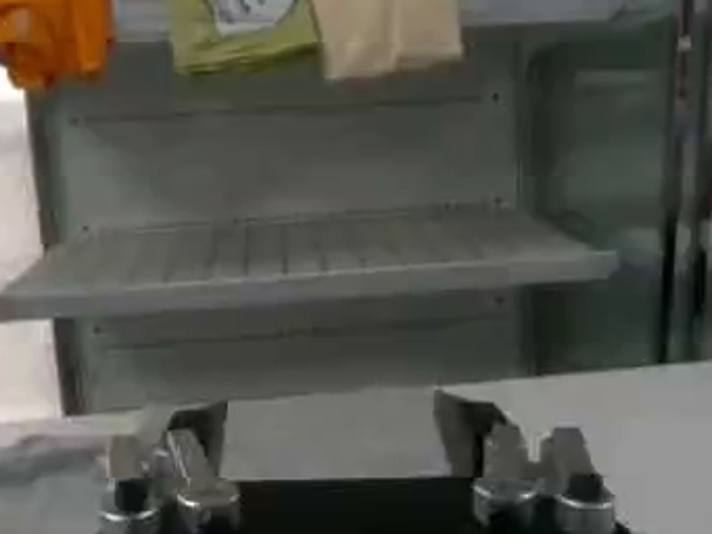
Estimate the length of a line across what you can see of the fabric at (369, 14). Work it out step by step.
True size ≈ 18.4 cm
Edge pixels: (317, 20), (456, 5)
Size in pixels = √((456 - 317)² + (20 - 5)²) = 140 px
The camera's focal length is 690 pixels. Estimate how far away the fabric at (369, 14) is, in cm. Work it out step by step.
Depth = focal length · true size / size in pixels = 690 · 18.4 / 140 = 90.7 cm
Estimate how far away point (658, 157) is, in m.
0.899
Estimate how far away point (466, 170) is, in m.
1.331
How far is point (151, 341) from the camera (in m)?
1.336
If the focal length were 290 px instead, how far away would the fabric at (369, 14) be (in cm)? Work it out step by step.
Depth = focal length · true size / size in pixels = 290 · 18.4 / 140 = 38.1 cm
